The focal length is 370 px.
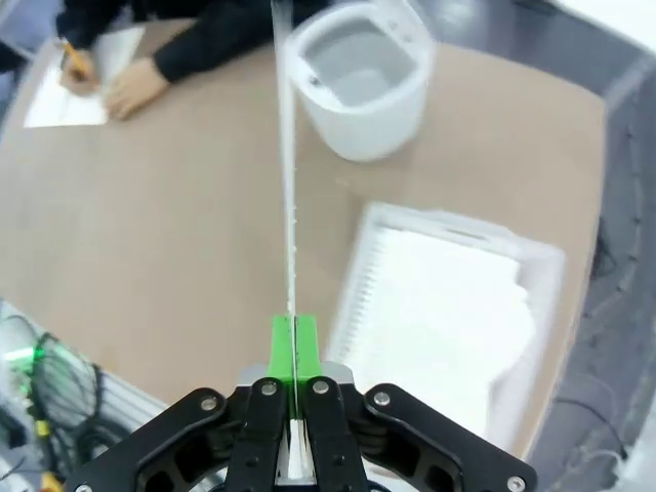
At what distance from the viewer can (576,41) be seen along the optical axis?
1.25 meters

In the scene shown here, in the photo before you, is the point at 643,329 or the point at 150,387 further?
the point at 643,329

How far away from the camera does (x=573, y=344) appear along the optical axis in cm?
113.7

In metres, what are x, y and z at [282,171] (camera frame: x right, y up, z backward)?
(-0.059, 0.107, -0.466)

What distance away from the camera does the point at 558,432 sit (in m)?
1.10

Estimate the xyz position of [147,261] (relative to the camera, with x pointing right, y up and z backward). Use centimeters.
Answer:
(-25.7, -0.9, -48.7)

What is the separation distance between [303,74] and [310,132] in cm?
13.1

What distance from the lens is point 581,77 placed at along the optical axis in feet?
4.06

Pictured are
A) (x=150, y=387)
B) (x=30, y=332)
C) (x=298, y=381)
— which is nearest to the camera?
(x=298, y=381)

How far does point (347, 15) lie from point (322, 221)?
0.24 meters

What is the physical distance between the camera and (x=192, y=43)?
461 mm

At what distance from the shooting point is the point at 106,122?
53.5cm

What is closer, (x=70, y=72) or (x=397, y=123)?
(x=397, y=123)

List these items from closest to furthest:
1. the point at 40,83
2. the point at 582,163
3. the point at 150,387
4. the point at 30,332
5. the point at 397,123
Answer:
the point at 397,123 → the point at 582,163 → the point at 150,387 → the point at 40,83 → the point at 30,332

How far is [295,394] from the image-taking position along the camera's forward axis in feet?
0.37

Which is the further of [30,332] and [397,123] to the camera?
[30,332]

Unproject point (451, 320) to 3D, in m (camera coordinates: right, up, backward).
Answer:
(0.139, -0.073, -0.400)

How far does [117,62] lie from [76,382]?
2.180ft

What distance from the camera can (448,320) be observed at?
0.40 m

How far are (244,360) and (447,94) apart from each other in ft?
1.41

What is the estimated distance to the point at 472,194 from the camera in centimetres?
42.2

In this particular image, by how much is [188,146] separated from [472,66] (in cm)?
41.5

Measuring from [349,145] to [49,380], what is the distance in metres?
0.83
